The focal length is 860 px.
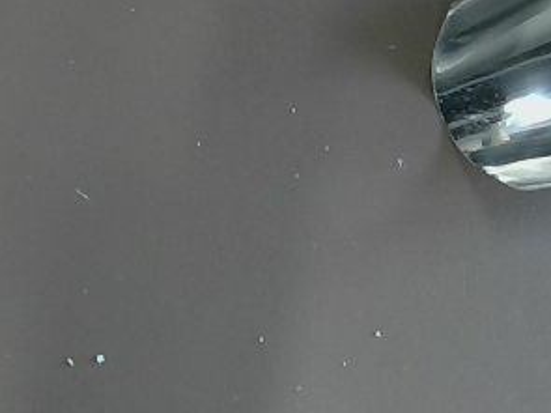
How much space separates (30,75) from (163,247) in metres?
0.082

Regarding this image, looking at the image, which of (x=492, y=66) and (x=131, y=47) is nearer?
(x=492, y=66)

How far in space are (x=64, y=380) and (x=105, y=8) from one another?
0.456 feet

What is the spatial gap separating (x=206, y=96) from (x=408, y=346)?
118 mm

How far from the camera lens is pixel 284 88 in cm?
32.0

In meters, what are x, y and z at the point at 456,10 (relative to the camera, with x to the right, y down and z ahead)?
(0.064, -0.069, 0.296)

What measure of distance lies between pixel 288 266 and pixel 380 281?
34 millimetres

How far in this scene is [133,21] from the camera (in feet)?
1.060

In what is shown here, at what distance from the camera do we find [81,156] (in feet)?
1.072

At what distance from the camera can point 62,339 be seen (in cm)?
33.0

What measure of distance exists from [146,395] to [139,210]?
0.068 m

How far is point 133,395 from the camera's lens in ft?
1.080

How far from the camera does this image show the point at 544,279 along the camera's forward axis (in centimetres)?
31.6

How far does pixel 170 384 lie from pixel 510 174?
0.146 metres

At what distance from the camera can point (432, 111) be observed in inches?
12.47

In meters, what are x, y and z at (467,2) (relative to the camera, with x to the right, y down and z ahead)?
(0.067, -0.071, 0.294)

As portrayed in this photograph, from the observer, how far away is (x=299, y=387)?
12.78 inches

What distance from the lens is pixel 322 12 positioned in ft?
1.043

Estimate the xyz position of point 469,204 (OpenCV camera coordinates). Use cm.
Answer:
(7.2, -0.1, 31.7)
